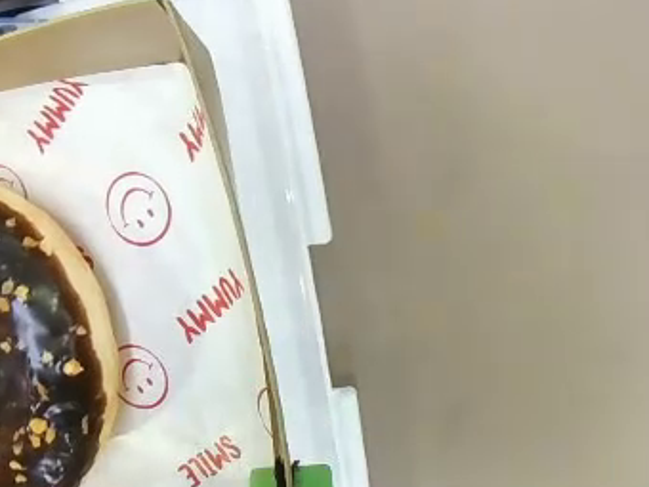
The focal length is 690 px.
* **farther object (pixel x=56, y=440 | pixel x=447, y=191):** pixel x=447, y=191
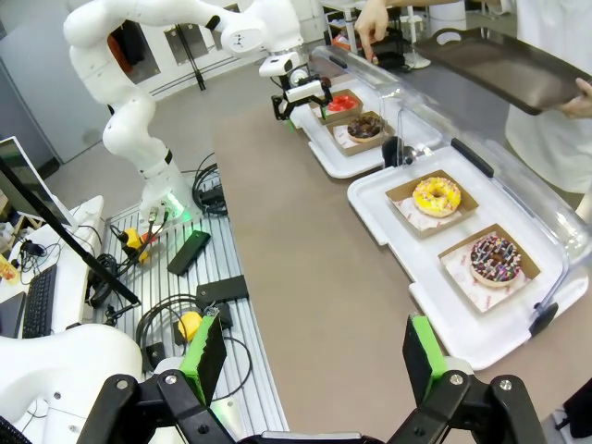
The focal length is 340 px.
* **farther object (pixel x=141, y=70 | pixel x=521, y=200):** pixel x=141, y=70
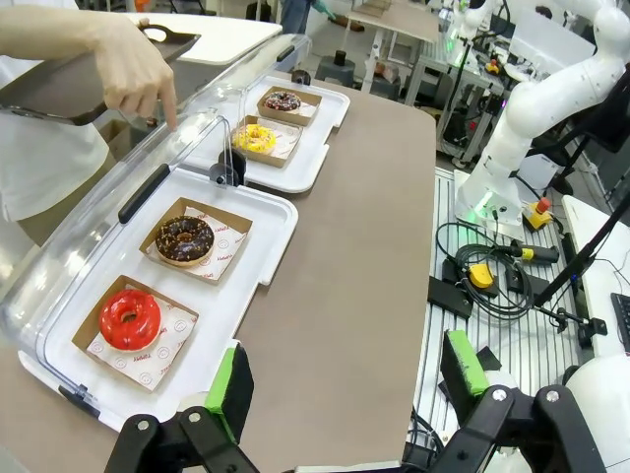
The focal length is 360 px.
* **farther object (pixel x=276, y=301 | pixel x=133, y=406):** pixel x=276, y=301
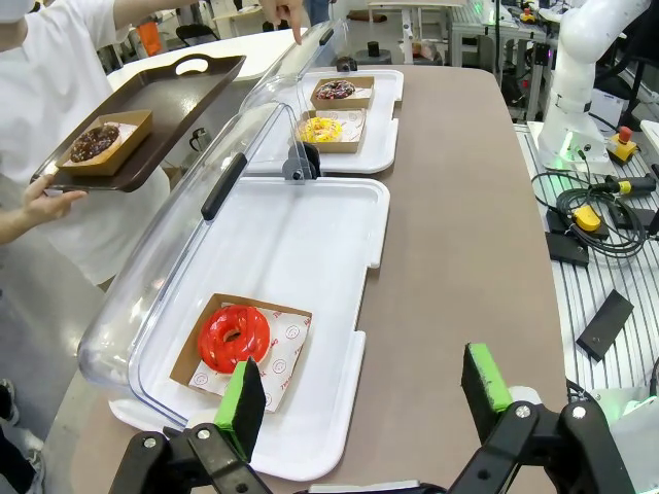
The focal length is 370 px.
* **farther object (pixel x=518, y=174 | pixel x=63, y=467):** pixel x=63, y=467
